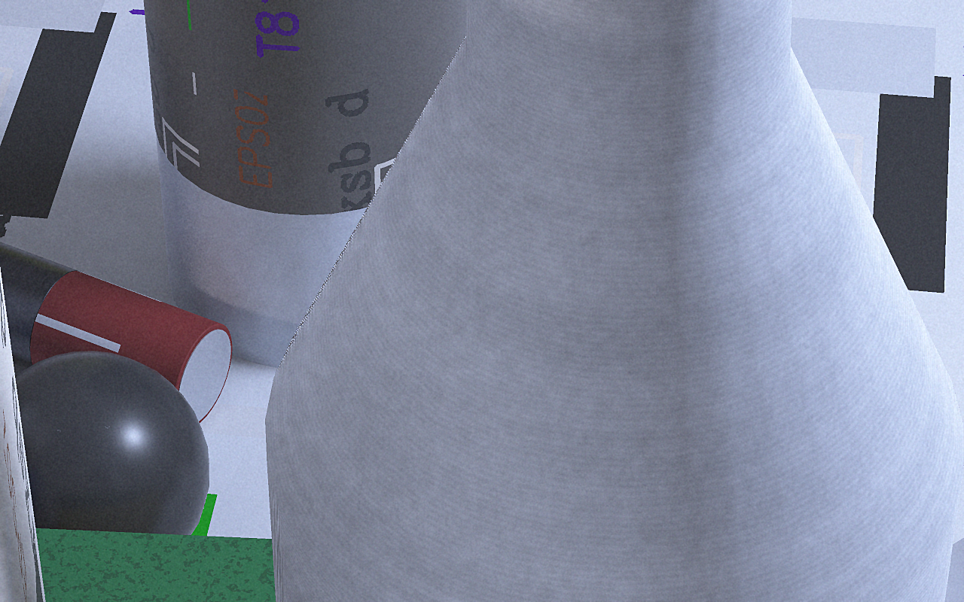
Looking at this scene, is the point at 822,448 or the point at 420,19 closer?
the point at 822,448

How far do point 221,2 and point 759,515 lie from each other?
26.9cm

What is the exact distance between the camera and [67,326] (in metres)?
0.613

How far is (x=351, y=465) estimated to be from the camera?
0.336 metres

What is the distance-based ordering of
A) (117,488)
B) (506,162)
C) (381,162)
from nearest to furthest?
(506,162) < (117,488) < (381,162)

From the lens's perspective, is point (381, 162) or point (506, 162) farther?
point (381, 162)

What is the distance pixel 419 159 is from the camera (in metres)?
0.328

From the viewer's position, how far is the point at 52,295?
61.6cm

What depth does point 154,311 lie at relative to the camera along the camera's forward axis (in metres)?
0.613

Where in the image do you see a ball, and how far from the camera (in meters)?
(111, 446), 0.561 meters

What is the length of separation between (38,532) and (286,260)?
0.090 metres

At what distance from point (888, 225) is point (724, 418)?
347mm

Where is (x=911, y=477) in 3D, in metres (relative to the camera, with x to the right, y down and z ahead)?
(0.044, 0.018, 0.339)

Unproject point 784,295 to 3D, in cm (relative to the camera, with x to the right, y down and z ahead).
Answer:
(3.0, -0.1, 32.1)

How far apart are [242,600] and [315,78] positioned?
0.101 metres

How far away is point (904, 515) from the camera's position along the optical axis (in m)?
0.338

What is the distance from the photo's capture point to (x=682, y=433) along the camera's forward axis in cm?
32.0

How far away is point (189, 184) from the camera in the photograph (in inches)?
24.08
